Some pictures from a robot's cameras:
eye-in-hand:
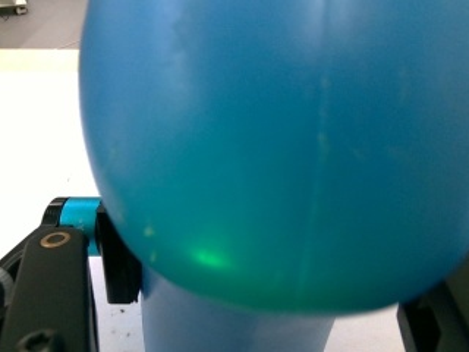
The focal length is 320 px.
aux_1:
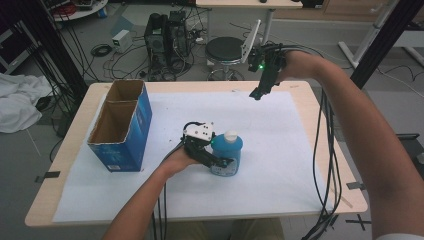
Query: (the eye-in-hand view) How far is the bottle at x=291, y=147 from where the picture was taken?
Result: 1.8 in
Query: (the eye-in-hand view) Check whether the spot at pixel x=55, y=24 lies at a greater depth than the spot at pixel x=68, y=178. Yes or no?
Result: Yes
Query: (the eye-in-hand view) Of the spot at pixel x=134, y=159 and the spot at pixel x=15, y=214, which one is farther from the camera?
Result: The spot at pixel x=15, y=214
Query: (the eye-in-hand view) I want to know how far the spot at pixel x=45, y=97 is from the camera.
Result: 12.4 in
